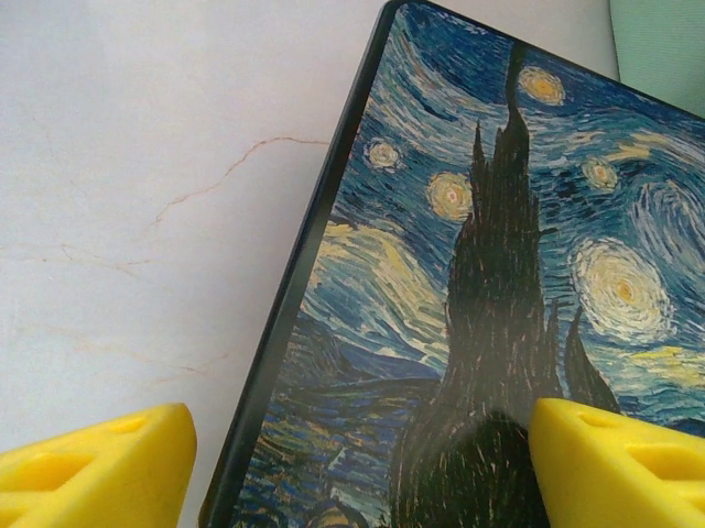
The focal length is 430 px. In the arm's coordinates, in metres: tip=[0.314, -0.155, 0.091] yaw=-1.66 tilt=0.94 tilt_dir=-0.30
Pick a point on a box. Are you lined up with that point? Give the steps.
Box: at (485, 275)
Where the gripper would land if it went straight down: (360, 424)
Gap right in the picture ≈ 0.031 m
Gap up in the picture ≈ 0.036 m
Picture right, in the arm's axes = (cos(yaw), sin(yaw)) = (cos(-1.66), sin(-1.66)) = (-0.089, -0.996)
Picture up, in the arm's axes = (-sin(yaw), cos(yaw)) = (0.996, -0.089)
Move = gap right · picture right + gap up · picture up = 0.031 · (-0.089, -0.996) + 0.036 · (0.996, -0.089) = (0.033, -0.034) m
Goal = tip + move = (0.314, -0.155) + (0.033, -0.034) = (0.347, -0.189) m
Distance to move = √(0.033² + (-0.034)²) = 0.047 m
Lined up (within 0.02 m)? 0.047 ≥ 0.02, so no
